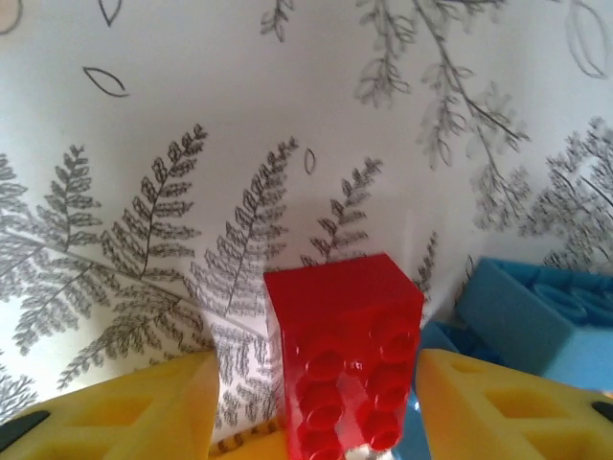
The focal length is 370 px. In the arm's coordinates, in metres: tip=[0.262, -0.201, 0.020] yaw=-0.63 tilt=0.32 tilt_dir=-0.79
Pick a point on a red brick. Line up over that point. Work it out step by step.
Red brick: pixel (343, 355)
Spot straight below the gripper: (316, 367)
Offset right in the image ≈ 0.003 m
Offset up in the image ≈ 0.015 m
Image right, in the arm's axes = (cos(yaw), sin(yaw)) = (cos(-0.63), sin(-0.63)) = (0.808, -0.589)
Image up, in the arm's axes = (-sin(yaw), cos(yaw)) = (0.589, 0.808)
Move = offset right × image right + offset up × image up = 0.003 × (0.808, -0.589) + 0.015 × (0.589, 0.808) = (0.011, 0.010) m
Target = tip + move = (0.262, -0.201) + (0.011, 0.010) = (0.273, -0.191) m
Distance to move = √(0.011² + 0.010²) = 0.015 m
Lined up already (within 0.02 m)? 0.015 < 0.02, so yes
